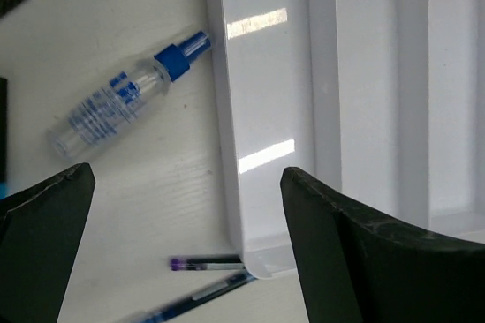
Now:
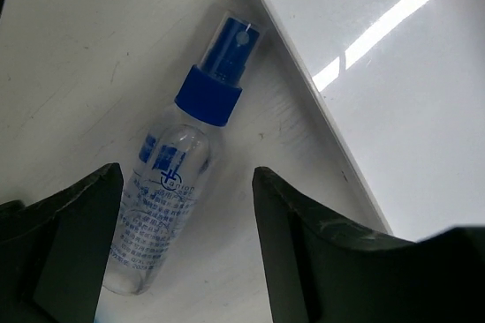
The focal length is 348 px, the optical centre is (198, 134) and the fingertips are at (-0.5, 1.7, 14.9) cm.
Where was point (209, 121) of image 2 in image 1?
[169, 72]
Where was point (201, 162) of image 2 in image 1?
[148, 98]
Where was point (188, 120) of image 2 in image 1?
[158, 65]
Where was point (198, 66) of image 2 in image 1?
[175, 44]
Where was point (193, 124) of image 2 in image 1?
[160, 69]
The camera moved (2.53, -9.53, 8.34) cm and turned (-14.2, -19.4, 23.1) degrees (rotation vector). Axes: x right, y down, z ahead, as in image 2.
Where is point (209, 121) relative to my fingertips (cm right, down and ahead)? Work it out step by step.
In image 1: (169, 72)
Lens distortion: small
Without the rotation = (169, 72) rotated by (14.2, 19.4, -23.1) degrees = (245, -30)
Parallax in y = -30 - 121 = -151 px
Pixels from centre = -30 - 134 = -164 px
Depth = (focal length * move down - pixels from centre * move ahead) / parallax = (348 * (-9.53) - (-164) * 8.34) / (-151) = (-3316.44 - (-1367.76)) / (-151) = -1948.68 / (-151) = 12.9 cm
Right of the camera = (x - centre x) * depth / focal length = (209 - 198) * 12.9 / 348 = 0.4 cm
Down from the camera = (y - centre y) * depth / focal length = (121 - 134) * 12.9 / 348 = -0.5 cm
Offset = (right, down, depth) - fingertips = (0.4, -0.5, 12.9) - (-0.5, 1.7, 14.9) = (0.9, -2.2, -2.0) cm
If I closed now, would that point be between the fingertips? no
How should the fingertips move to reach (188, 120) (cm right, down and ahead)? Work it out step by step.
In image 1: (158, 65)
Lens distortion: small
Without the rotation = (158, 65) rotated by (14.2, 19.4, -23.1) degrees = (231, -31)
Parallax in y = -31 - 120 = -151 px
Pixels from centre = -31 - 134 = -165 px
Depth = (focal length * move down - pixels from centre * move ahead) / parallax = (348 * (-9.53) - (-165) * 8.34) / (-151) = (-3316.44 - (-1376.1)) / (-151) = -1940.34 / (-151) = 12.8 cm
Right of the camera = (x - centre x) * depth / focal length = (188 - 198) * 12.8 / 348 = -0.4 cm
Down from the camera = (y - centre y) * depth / focal length = (120 - 134) * 12.8 / 348 = -0.5 cm
Offset = (right, down, depth) - fingertips = (-0.4, -0.5, 12.8) - (-0.5, 1.7, 14.9) = (0.1, -2.2, -2.1) cm
If I closed now, would that point be between the fingertips? no
